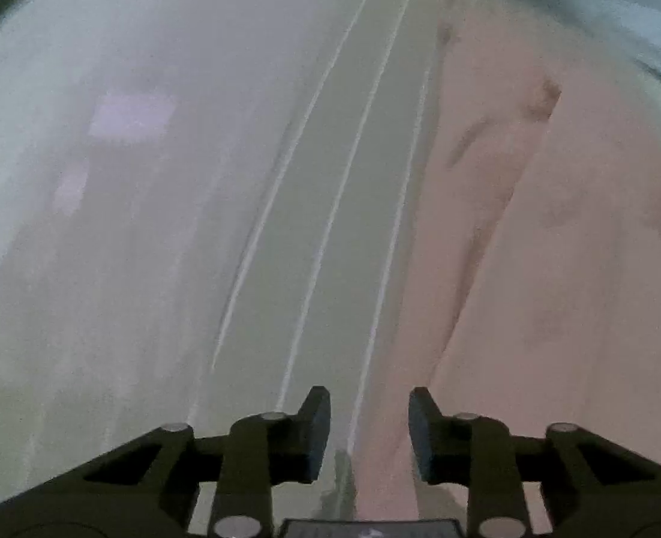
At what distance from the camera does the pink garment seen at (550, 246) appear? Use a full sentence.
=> Seen from the camera, the pink garment seen at (550, 246) lies at a depth of 10.6 inches.
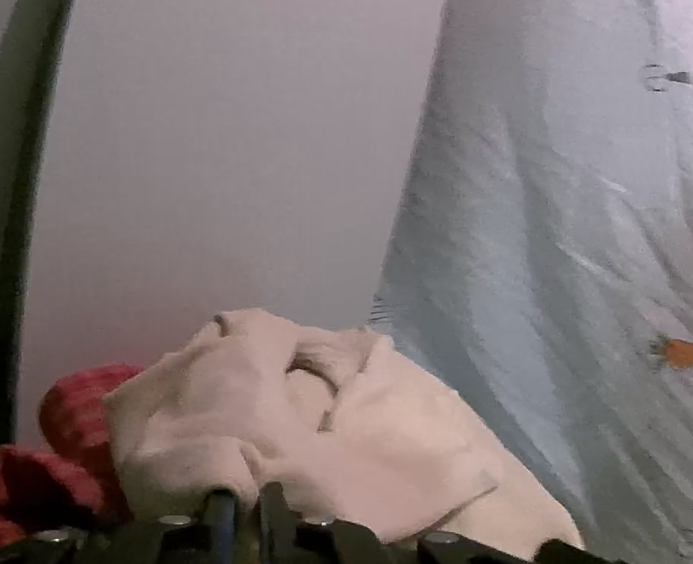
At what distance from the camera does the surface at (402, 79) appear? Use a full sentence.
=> Seen from the camera, the surface at (402, 79) lies at a depth of 23.5 inches.
